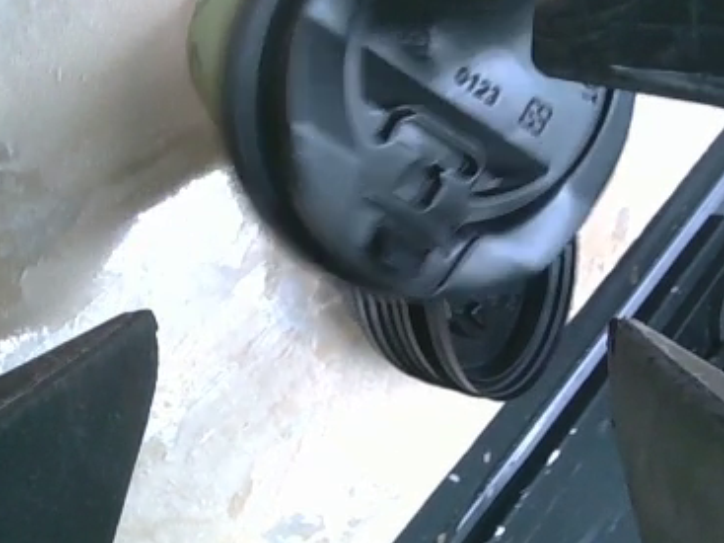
Q1. Please report the distance between the lens and the takeout coffee located at (x=409, y=101). (in mm)
A1. 139

Q2. In this photo, does the point at (x=391, y=143) lie less than 70 mm from the point the shot was taken from?
A2. no

Q3. Need the farther of the point at (x=184, y=83) and the point at (x=460, y=182) from the camera.
A3. point at (x=184, y=83)

Q4. I want to know how far the point at (x=160, y=147) is from the camera. (in mm)
A4. 239

